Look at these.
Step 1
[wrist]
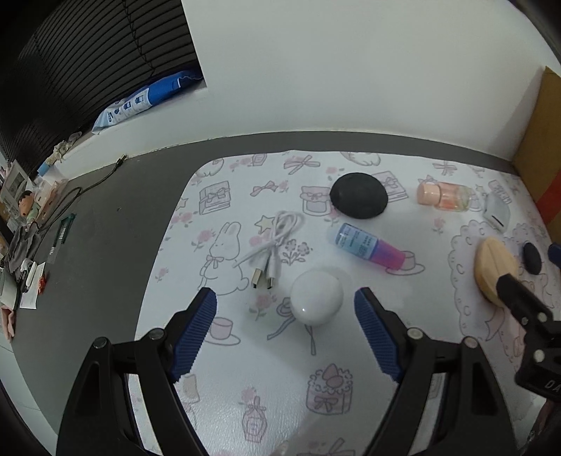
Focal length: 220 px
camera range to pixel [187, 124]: 0.268 metres.
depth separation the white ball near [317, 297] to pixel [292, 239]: 0.055 metres.
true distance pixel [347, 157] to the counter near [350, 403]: 0.238 metres.
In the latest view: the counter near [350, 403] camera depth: 0.105 metres.
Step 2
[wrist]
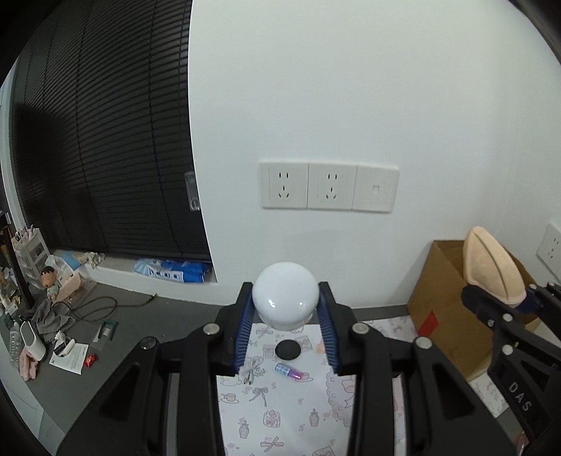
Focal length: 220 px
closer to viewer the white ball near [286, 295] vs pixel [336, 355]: Pixel [336, 355].
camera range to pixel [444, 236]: 0.406 metres.
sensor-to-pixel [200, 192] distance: 0.382 metres.
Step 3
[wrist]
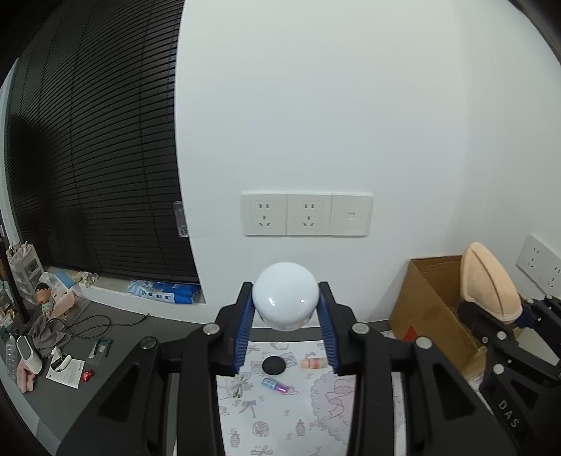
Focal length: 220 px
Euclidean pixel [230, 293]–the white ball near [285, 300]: 0.426 metres.
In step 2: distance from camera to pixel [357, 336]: 0.070 metres.
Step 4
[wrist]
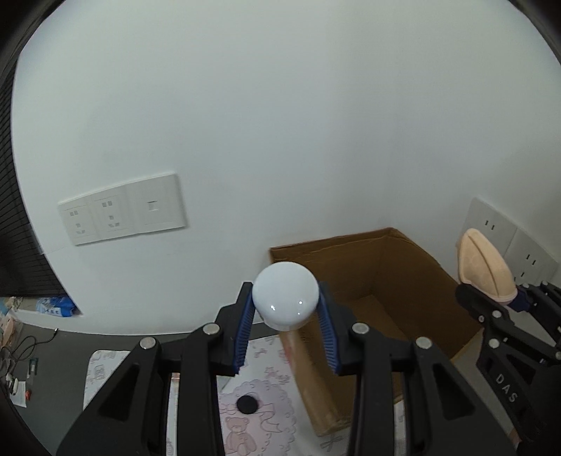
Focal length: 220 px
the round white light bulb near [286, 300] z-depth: 0.105 metres.
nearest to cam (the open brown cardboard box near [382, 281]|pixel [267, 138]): Pixel [267, 138].
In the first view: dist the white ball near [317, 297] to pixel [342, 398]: 0.076 metres.
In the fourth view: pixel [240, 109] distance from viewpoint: 0.246 metres.
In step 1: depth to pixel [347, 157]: 0.230 metres.
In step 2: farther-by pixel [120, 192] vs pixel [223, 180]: 0.059 metres.
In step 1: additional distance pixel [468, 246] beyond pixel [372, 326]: 0.063 metres.
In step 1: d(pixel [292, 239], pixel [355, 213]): 0.058 metres.
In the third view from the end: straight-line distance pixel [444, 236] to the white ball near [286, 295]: 0.479 metres.
